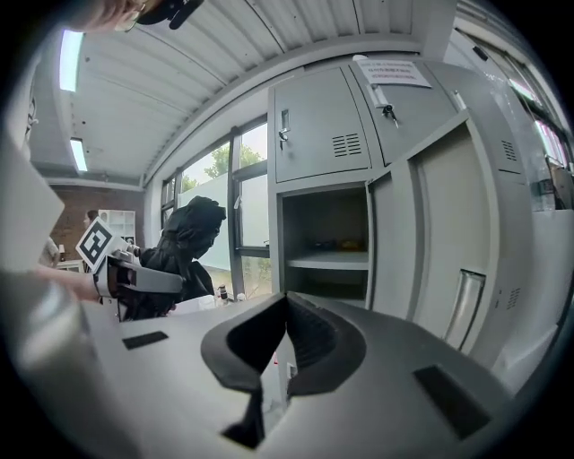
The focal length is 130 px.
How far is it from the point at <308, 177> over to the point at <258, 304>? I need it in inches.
13in
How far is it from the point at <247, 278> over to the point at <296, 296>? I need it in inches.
58in
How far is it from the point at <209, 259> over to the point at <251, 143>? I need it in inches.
61in
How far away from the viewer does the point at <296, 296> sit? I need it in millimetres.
96mm
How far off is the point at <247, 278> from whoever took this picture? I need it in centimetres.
142cm
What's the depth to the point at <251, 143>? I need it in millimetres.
1354mm
